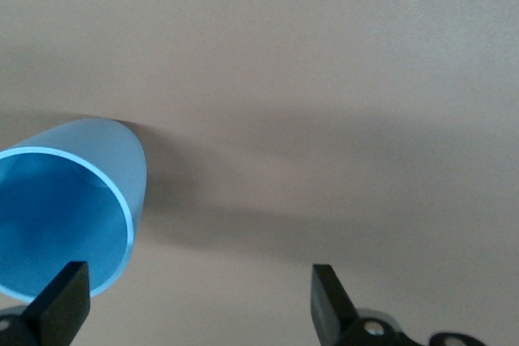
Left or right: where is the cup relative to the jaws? Left.
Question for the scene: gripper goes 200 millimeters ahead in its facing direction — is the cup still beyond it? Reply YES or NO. NO.
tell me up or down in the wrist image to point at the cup Up.
